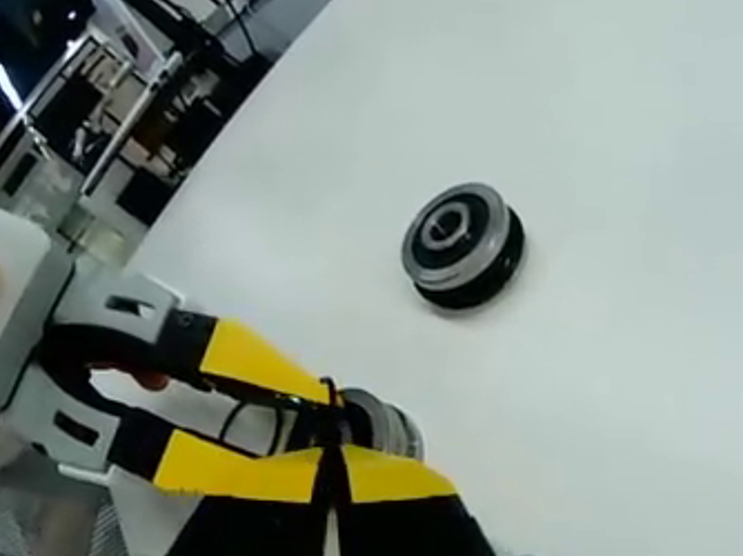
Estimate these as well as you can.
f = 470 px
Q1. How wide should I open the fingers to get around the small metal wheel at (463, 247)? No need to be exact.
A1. 40 mm

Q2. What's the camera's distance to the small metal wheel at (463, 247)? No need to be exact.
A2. 142 mm

